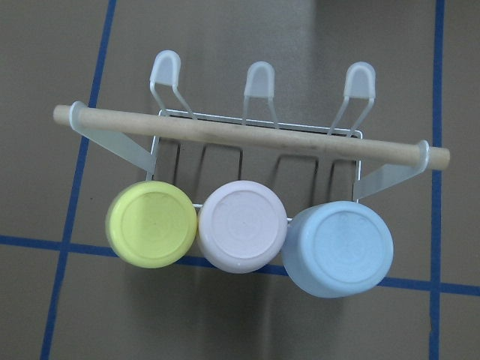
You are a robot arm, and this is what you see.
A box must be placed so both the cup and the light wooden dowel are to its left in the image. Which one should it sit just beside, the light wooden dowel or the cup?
the cup
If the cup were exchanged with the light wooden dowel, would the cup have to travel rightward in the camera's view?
no
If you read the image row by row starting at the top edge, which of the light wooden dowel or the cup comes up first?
the light wooden dowel
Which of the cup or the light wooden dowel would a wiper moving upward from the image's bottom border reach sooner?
the cup
